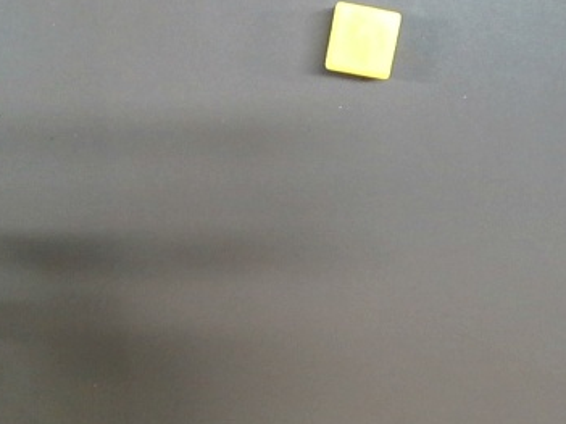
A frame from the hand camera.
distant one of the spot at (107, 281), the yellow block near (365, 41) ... The spot at (107, 281).
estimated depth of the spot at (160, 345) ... 59.6 cm.
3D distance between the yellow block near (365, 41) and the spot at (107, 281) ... 31.6 cm.
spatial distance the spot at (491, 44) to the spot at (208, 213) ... 27.9 cm.
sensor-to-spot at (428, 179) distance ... 53.6 cm.
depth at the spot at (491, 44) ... 50.4 cm.
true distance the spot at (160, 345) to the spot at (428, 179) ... 29.3 cm.
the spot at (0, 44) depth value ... 53.6 cm.
